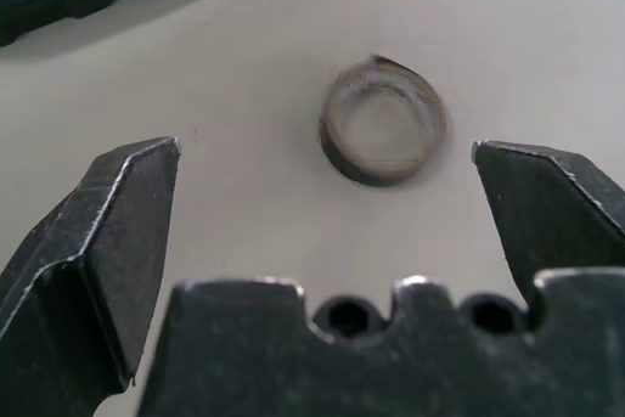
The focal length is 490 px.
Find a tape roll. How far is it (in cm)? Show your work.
Pixel: (376, 78)
Endpoints: (328, 91), (431, 156)
Span in pixels = sqrt((431 - 328)**2 + (156 - 91)**2) = 122 px
Actual span ~ 4.8 cm
Distance = focal length * actual span / span in pixels = 490 * 4.8 / 122 = 19.3 cm
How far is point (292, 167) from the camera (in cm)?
18.1
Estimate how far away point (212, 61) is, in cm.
20.6
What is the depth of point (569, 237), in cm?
7.1
